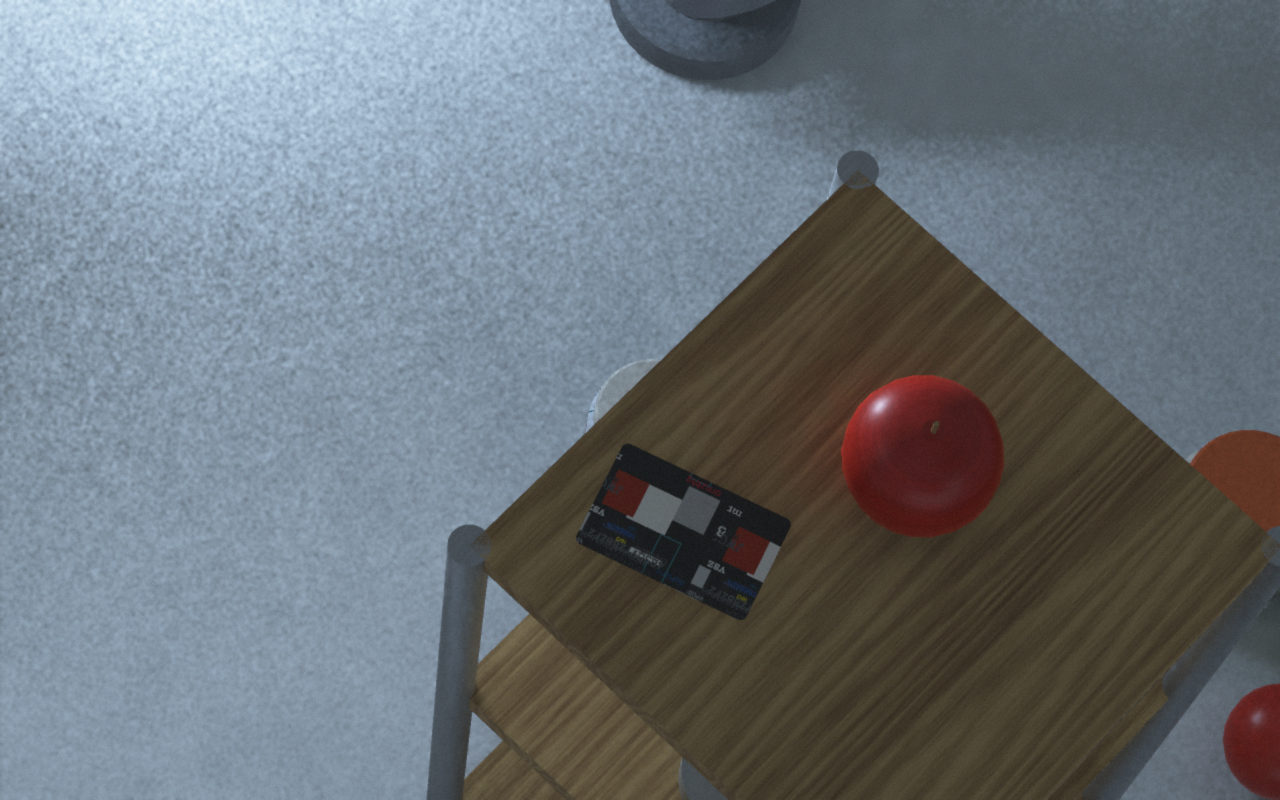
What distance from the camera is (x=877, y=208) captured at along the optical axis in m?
1.84

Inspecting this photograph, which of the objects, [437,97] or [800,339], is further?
[437,97]

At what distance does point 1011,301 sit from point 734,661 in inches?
25.39

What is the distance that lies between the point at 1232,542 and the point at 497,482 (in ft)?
2.00

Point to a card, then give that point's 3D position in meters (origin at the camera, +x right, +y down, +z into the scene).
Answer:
(683, 531), at (0.020, 0.060, 1.773)

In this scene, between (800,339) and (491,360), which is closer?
(800,339)

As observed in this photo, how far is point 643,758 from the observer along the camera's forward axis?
1.98m

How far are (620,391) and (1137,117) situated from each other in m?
0.44

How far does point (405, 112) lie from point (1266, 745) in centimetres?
64.2

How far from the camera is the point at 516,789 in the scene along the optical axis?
7.226 ft

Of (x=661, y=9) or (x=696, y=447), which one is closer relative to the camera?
(x=696, y=447)

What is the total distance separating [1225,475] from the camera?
2.20m

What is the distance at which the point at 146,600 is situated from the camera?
7.357ft

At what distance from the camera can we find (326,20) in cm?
237.8

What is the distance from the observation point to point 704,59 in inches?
92.61

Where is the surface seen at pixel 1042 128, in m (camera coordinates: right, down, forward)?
(0.248, -0.167, 2.388)

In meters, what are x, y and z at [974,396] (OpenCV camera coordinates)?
(0.151, -0.002, 1.750)

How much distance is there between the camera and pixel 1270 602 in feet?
7.48
